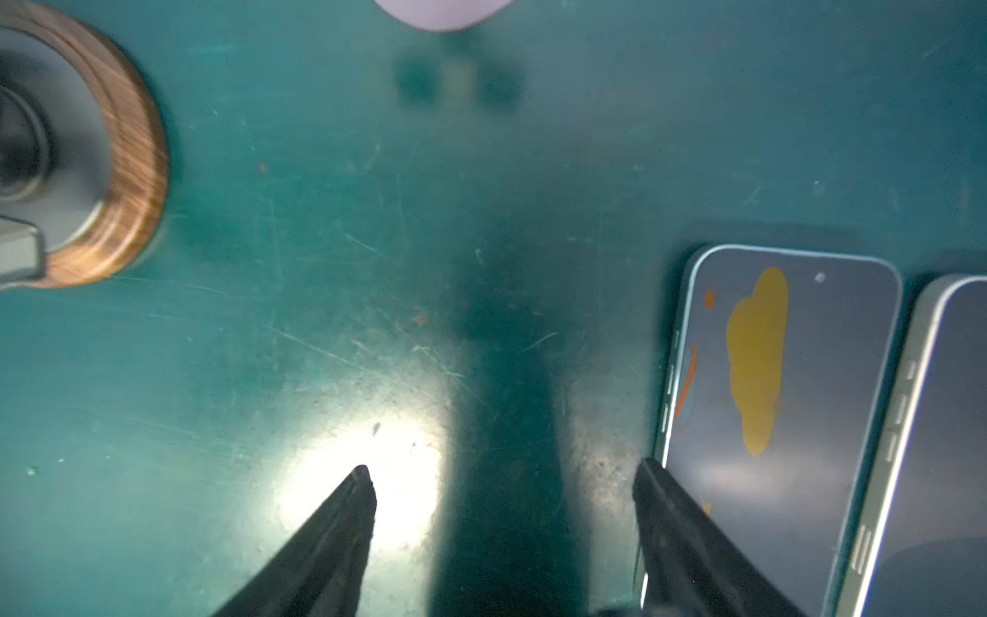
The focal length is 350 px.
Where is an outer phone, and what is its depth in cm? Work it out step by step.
Pixel: (786, 318)
Edge pixels: (664, 399), (867, 442)
Size in pixels = sqrt((867 - 664)^2 + (442 - 399)^2) = 208 px
Real size: about 7.6 cm
Distance = focal length * real size / size in pixels = 350 * 7.6 / 208 = 12.8 cm
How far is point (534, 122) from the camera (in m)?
0.12
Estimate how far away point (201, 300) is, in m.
0.14
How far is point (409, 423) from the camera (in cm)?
13.9
